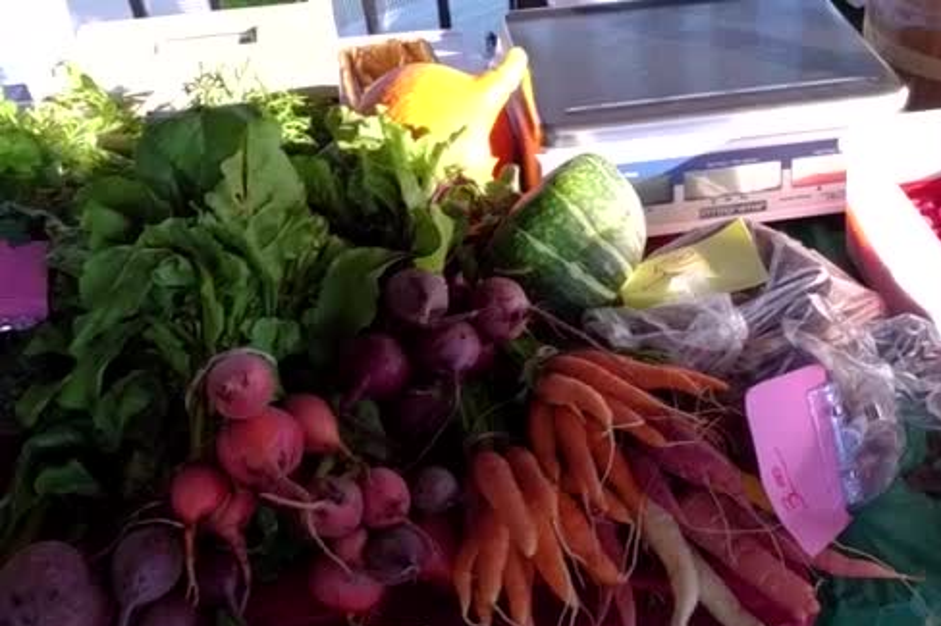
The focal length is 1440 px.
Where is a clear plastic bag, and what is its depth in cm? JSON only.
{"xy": [805, 338], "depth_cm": 110.1}
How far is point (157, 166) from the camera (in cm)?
102.9
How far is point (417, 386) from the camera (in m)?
1.025
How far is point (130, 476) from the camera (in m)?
0.975
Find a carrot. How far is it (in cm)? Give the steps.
Location: (656, 374)
Opposite edges: (573, 353), (727, 390)
Apparent size = sqrt((727 - 573)**2 + (390 - 353)**2) = 158 px
Actual size ~ 11.6 cm
Depth = focal length * actual size / apparent size = 1440 * 11.6 / 158 = 105.7 cm
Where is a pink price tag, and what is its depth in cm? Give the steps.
Location: (797, 457)
Opposite edges: (778, 378), (820, 551)
Apparent size = sqrt((820 - 778)**2 + (551 - 378)**2) = 178 px
Actual size ~ 12.7 cm
Depth = focal length * actual size / apparent size = 1440 * 12.7 / 178 = 102.7 cm
